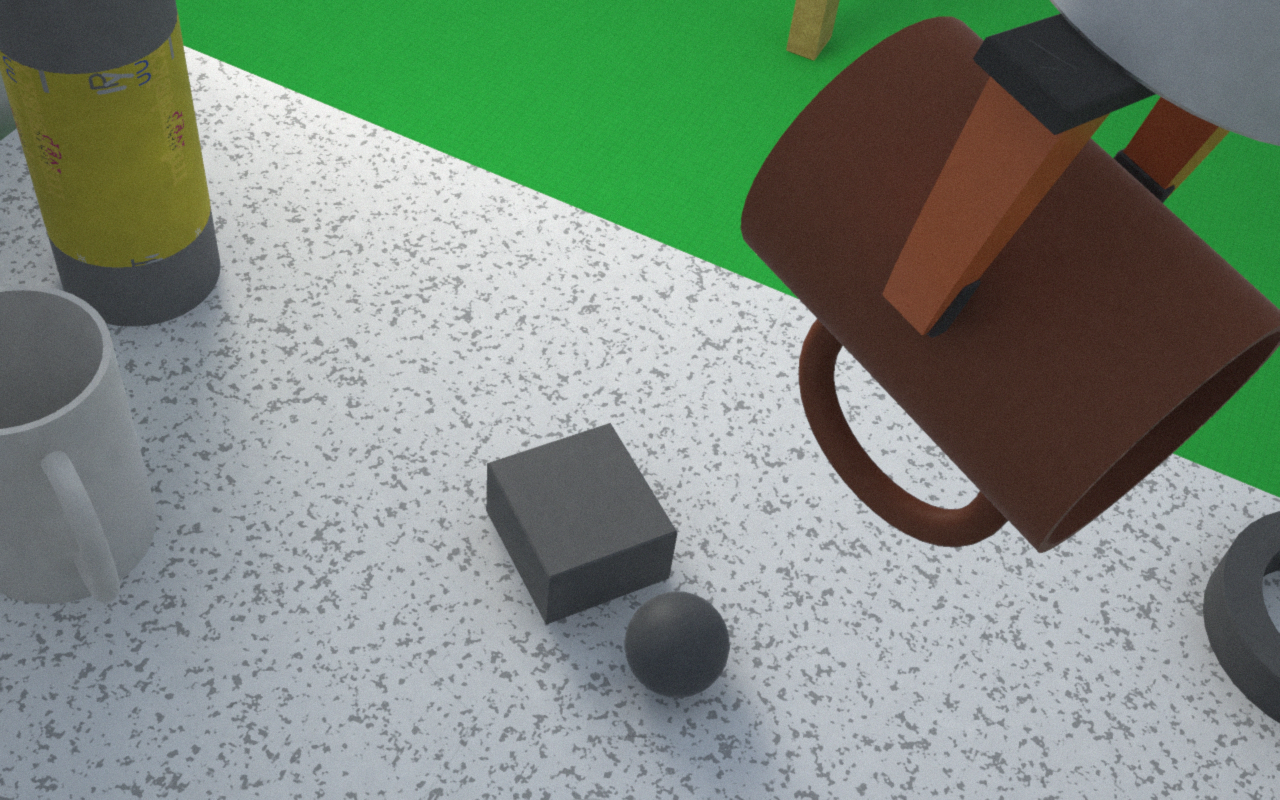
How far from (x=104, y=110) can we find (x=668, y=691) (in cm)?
33.5

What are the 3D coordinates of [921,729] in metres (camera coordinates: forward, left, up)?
(0.619, -0.116, -0.136)

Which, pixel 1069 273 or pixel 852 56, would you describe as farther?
pixel 852 56

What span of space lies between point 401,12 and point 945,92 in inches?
66.93

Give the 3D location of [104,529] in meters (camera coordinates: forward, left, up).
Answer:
(0.603, 0.215, -0.052)

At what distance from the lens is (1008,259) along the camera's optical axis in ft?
1.067

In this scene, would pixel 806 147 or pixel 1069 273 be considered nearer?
pixel 1069 273

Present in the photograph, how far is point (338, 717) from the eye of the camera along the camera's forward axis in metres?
0.599

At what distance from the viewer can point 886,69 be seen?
34.4cm

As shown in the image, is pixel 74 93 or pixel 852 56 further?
pixel 852 56

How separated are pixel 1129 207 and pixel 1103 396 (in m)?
0.046

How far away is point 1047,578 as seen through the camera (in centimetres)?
67.4

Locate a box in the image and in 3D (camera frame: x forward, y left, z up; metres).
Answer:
(579,522), at (0.627, 0.025, -0.051)

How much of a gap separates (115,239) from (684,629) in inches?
12.43

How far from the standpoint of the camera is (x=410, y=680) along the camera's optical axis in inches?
24.11

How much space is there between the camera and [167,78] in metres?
0.639

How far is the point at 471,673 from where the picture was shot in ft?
2.024

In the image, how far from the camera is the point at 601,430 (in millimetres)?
660
